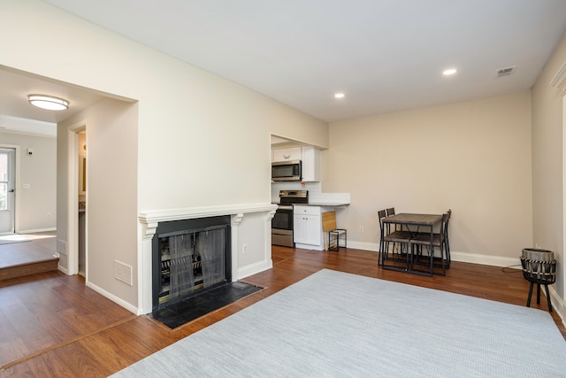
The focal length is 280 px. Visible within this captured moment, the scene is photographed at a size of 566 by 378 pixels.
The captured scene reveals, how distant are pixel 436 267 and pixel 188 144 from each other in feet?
12.6

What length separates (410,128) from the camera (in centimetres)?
488

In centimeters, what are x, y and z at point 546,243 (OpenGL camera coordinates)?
(294, -60, -314)

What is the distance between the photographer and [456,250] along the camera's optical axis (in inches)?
177

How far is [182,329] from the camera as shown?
2359 mm

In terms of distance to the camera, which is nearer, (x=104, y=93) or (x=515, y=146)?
(x=104, y=93)

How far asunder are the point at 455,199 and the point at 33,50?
5.30 meters

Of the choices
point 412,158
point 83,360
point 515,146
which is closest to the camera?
point 83,360

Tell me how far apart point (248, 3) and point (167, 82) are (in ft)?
3.99

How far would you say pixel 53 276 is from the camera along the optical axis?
382 cm

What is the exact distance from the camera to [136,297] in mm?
2664

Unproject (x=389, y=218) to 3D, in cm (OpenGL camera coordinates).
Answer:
(159, -44, -420)

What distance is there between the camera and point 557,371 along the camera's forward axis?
178cm

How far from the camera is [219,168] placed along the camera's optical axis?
11.0 feet

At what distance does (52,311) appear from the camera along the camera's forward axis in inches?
107

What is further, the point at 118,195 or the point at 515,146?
the point at 515,146

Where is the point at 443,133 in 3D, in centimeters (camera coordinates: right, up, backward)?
(262, 91, -459)

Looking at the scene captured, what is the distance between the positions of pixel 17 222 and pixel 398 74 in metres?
8.51

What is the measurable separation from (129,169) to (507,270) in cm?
499

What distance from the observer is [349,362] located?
1.90 m

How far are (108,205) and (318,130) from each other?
3.76 m

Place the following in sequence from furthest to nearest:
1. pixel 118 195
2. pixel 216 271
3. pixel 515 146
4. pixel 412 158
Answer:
pixel 412 158
pixel 515 146
pixel 216 271
pixel 118 195

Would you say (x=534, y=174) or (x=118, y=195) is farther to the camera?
(x=534, y=174)
